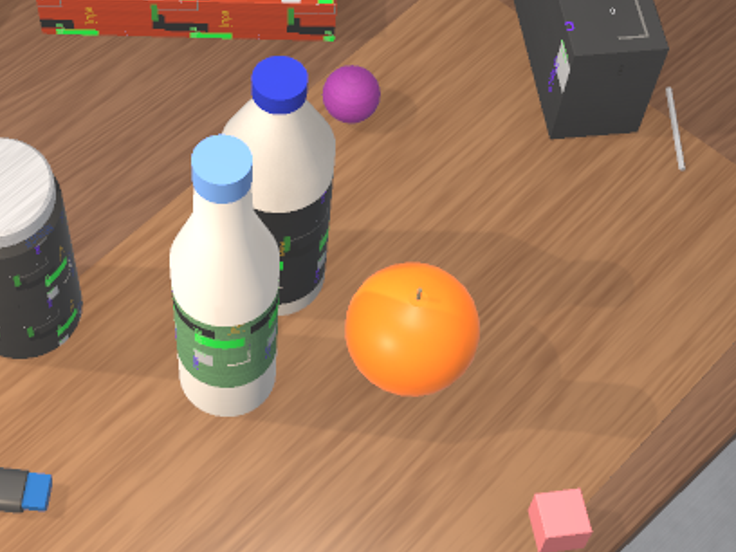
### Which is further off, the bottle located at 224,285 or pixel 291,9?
pixel 291,9

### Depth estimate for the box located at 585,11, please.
approx. 0.956 m

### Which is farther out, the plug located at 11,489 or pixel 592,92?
pixel 592,92

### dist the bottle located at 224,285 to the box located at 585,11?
approx. 0.339 m

